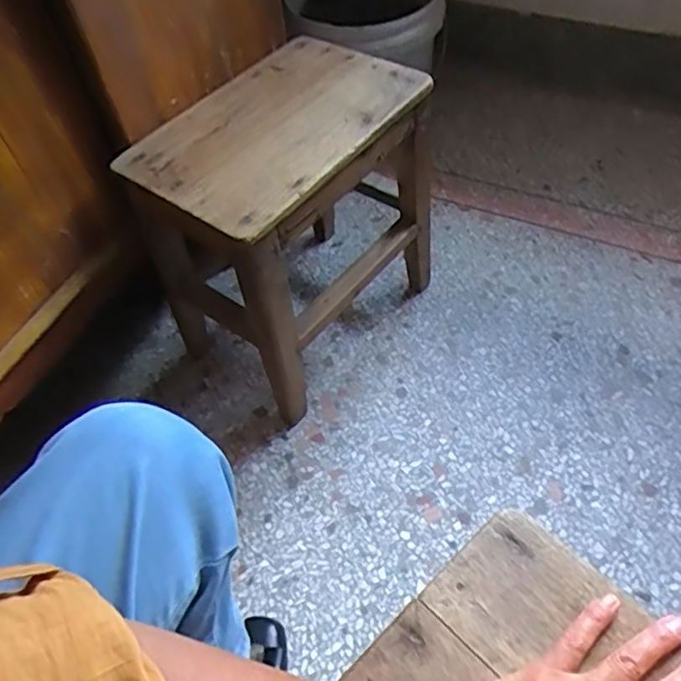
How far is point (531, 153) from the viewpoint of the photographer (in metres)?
1.198

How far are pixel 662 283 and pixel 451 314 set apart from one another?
328 mm

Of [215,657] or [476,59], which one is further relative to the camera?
[476,59]

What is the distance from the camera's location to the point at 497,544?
1.295 feet

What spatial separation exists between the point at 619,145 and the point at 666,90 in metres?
0.168

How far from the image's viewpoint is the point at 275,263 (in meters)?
0.647

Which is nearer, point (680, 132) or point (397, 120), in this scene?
point (397, 120)

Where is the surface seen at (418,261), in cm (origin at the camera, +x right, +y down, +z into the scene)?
(11.5, -11.8, 93.4)

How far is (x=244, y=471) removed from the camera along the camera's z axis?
32.13 inches

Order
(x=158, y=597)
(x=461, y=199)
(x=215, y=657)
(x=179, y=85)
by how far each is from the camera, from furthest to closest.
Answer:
(x=461, y=199)
(x=179, y=85)
(x=158, y=597)
(x=215, y=657)

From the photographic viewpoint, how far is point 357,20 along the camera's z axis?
108.1cm

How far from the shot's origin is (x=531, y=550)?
15.41 inches

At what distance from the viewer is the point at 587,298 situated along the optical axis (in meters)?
0.962

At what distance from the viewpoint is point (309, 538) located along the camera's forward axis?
29.94 inches

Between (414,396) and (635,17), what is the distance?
88.9cm

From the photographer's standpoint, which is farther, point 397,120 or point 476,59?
point 476,59

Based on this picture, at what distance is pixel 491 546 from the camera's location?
39.4 centimetres

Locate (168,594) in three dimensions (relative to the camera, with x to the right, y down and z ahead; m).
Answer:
(-0.103, 0.152, 0.377)

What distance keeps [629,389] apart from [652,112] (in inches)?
26.78

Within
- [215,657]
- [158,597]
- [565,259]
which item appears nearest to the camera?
[215,657]

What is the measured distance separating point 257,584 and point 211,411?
25.5cm

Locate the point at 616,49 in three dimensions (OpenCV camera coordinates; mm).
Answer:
(539, -568, 1231)

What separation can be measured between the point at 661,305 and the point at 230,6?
2.406 feet
